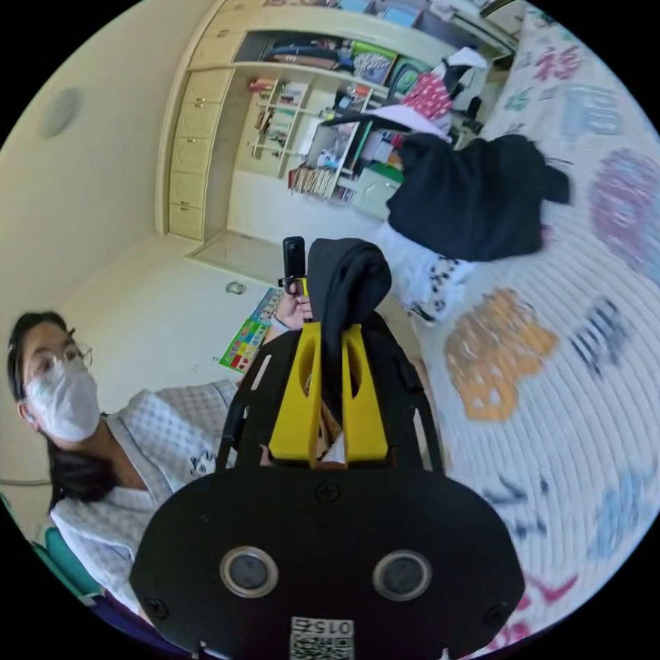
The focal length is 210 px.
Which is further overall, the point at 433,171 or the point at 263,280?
the point at 263,280

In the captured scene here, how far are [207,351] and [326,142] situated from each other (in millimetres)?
2135

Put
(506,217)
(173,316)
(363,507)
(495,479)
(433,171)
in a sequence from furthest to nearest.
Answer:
(173,316) → (433,171) → (506,217) → (495,479) → (363,507)

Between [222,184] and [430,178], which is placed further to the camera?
[222,184]

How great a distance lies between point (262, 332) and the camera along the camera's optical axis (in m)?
1.57

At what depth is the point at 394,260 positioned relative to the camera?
0.34m

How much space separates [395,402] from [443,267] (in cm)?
31.8

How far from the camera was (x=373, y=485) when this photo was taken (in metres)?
0.05

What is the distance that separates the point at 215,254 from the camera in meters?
2.04

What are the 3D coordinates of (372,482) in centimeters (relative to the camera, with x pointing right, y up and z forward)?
(1.1, -4.0, 4.6)

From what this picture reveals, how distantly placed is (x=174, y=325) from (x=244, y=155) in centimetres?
203.8

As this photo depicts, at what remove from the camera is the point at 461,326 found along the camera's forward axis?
29.1 centimetres

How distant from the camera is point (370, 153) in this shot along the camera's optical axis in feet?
4.97

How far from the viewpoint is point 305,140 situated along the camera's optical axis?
1663mm

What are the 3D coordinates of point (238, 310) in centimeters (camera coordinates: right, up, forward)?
(-74.0, 15.9, 162.2)

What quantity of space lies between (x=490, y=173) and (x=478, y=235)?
3.94 inches

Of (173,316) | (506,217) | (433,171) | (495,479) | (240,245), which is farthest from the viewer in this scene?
(240,245)

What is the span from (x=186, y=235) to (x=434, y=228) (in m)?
2.74

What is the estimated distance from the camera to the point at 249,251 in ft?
7.58

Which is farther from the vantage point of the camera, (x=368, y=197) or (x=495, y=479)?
(x=368, y=197)

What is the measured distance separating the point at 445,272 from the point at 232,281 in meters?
1.93

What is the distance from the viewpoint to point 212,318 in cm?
146.2

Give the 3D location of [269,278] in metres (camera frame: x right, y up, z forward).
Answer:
(-0.614, 0.521, 2.066)
